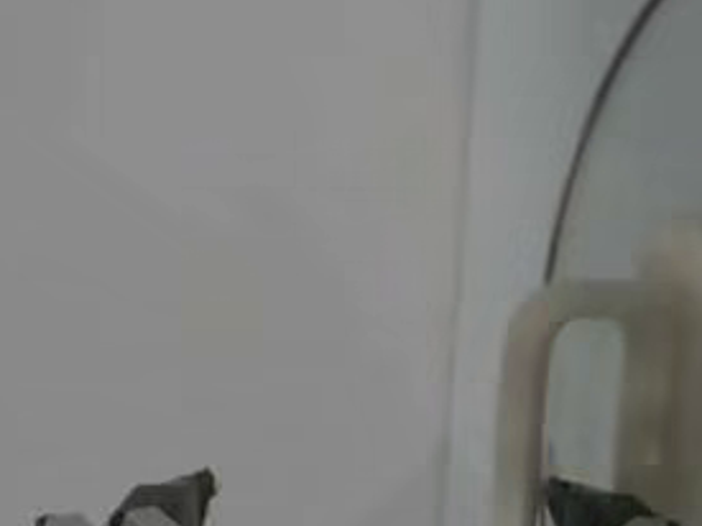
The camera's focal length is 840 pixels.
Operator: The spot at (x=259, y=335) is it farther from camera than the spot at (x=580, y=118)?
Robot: yes
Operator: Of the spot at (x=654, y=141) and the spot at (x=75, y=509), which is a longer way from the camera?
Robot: the spot at (x=75, y=509)
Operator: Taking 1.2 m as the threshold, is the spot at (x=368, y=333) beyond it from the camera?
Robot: no
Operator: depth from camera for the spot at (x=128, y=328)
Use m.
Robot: around 0.455 m
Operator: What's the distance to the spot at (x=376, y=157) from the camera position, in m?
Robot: around 0.458 m
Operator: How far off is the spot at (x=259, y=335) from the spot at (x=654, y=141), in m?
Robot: around 0.265 m
